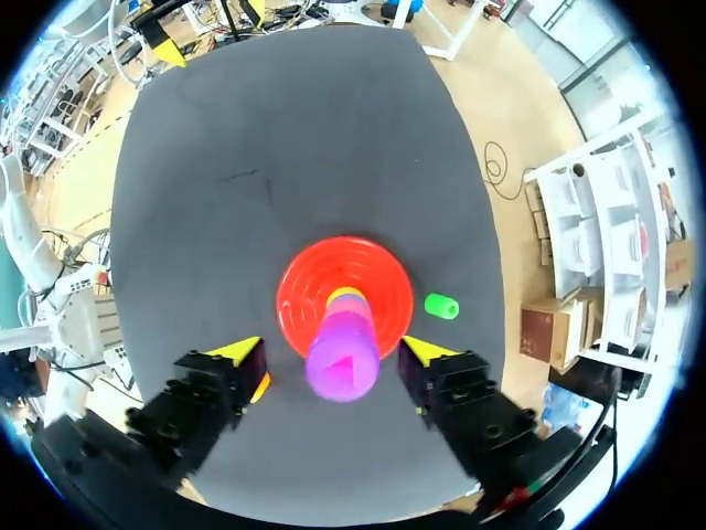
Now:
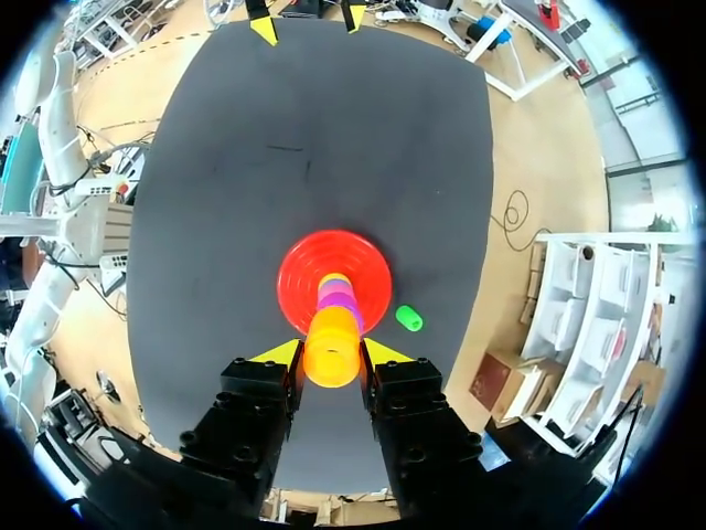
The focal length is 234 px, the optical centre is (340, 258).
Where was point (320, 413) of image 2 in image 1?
[382, 442]
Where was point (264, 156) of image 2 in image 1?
[220, 192]
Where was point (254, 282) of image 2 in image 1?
[256, 330]
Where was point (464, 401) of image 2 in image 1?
[519, 365]
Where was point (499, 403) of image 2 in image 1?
[554, 351]
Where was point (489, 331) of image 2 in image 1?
[517, 288]
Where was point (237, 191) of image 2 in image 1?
[206, 239]
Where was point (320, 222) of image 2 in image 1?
[303, 239]
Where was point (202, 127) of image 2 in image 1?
[152, 188]
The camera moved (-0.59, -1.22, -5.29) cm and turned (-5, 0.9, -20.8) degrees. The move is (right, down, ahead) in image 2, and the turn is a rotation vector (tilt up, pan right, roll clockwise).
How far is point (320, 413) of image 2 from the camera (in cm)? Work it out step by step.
Match in image 1: (382, 442)
Lens distortion: too large to triangulate
Depth ≈ 37.3 cm
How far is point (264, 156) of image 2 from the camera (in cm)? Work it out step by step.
Match in image 1: (220, 192)
Lens distortion: too large to triangulate
Depth ≈ 33.7 cm
